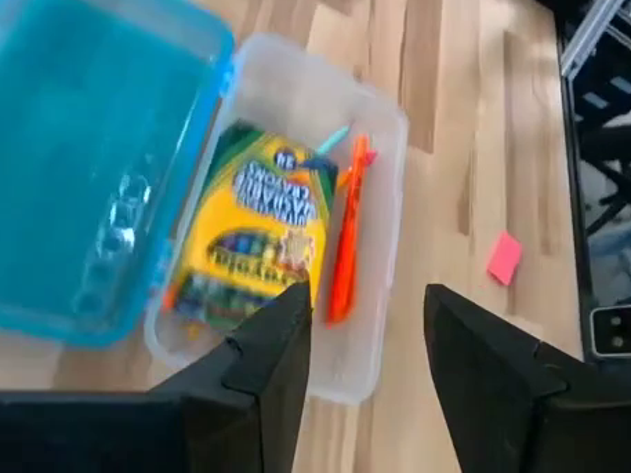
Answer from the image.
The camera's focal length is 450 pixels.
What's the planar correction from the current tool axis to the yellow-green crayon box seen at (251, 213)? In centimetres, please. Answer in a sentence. It's 5.6 centimetres to the left and 2.1 centimetres down in the gripper's frame.
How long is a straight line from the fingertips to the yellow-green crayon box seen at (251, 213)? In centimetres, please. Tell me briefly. I estimate 15.1 centimetres.
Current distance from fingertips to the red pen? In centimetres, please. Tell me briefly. 19.7 centimetres in a straight line.
